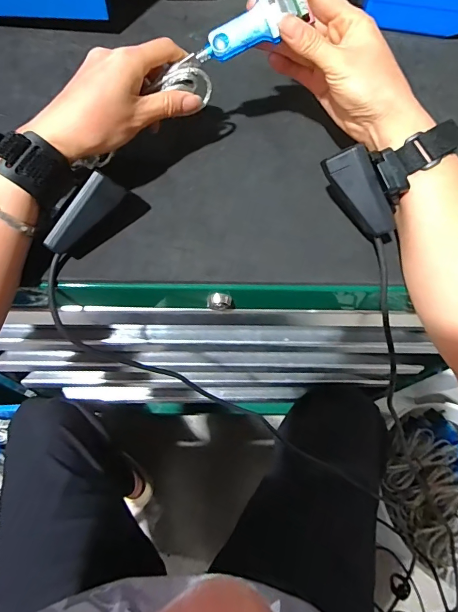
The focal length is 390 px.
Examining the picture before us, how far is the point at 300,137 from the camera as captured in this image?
0.374 meters

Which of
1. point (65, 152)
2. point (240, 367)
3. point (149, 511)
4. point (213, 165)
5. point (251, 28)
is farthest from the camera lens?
point (149, 511)

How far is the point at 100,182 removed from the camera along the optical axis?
27.4cm

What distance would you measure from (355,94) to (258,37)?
9.0cm

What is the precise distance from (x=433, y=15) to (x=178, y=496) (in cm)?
112.5

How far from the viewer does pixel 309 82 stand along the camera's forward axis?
12.79 inches

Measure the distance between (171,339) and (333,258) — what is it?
0.712 ft

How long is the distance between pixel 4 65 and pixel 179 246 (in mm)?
304

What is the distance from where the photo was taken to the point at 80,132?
249 mm

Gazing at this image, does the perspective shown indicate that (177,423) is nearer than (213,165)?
No

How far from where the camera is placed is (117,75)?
251mm

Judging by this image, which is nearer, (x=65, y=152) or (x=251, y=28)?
(x=65, y=152)

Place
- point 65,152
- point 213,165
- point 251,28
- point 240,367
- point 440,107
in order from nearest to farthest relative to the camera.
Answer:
1. point 65,152
2. point 251,28
3. point 213,165
4. point 440,107
5. point 240,367

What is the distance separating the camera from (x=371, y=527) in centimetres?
58.3

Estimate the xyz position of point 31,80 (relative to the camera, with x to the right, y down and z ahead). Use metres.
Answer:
(-0.217, -0.247, 0.382)

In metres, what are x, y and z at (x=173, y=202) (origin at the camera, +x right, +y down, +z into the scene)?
(-0.050, -0.095, 0.334)

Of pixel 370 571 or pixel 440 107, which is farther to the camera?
pixel 370 571

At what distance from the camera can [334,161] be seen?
10.89 inches

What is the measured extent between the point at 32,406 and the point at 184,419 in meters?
0.525

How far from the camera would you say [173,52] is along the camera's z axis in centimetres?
28.1

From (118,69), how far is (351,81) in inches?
6.84

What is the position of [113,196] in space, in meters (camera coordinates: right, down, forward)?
(-0.089, -0.085, 0.285)

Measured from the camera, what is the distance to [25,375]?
64.8 centimetres
